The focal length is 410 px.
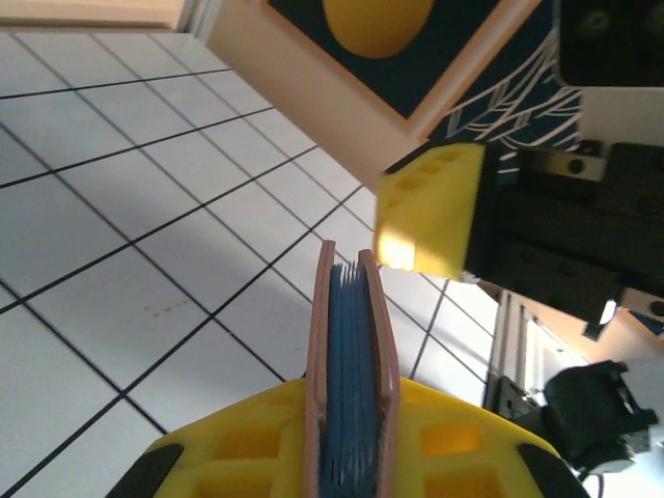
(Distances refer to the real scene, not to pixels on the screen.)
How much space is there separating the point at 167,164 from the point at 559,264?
0.422 meters

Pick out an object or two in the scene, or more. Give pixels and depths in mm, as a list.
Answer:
- holder (354, 342): 79 mm

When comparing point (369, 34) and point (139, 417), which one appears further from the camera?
point (369, 34)

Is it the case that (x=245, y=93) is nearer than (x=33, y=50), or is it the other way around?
(x=33, y=50)

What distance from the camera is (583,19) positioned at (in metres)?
0.129

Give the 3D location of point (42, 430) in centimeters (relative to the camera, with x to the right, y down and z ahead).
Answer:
(-17.9, 11.1, 25.3)

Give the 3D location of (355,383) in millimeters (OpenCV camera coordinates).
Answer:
(4, 23, 72)

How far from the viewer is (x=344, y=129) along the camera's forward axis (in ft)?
2.343

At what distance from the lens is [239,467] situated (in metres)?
0.058

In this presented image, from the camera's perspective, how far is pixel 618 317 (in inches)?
26.08

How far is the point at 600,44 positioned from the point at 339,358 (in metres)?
0.132

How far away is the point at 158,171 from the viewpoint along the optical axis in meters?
0.449

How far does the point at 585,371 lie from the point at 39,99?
0.614 meters

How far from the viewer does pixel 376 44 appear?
641mm

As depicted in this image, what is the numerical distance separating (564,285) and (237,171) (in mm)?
436

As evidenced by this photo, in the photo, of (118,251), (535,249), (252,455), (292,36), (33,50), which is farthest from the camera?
(292,36)

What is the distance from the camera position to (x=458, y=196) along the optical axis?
0.155 metres

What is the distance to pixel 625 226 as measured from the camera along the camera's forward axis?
0.146 meters
